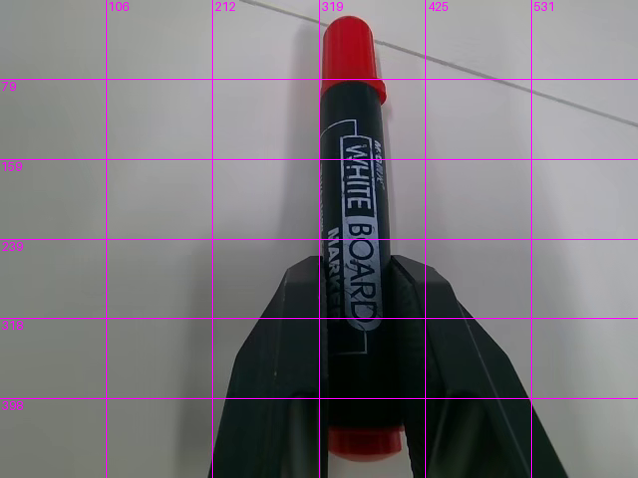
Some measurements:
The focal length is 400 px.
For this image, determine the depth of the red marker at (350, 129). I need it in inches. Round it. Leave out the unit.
4
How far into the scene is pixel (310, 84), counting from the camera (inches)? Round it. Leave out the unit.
5
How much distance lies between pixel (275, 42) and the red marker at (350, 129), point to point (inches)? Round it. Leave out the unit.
2
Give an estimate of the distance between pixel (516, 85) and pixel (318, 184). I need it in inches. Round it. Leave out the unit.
4
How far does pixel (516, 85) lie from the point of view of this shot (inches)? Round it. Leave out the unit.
6
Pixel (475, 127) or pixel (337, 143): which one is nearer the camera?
pixel (337, 143)
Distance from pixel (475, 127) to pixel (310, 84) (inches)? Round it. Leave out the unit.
2
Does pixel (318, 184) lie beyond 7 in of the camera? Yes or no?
No
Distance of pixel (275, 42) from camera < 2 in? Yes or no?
No
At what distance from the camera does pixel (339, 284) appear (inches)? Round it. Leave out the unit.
3
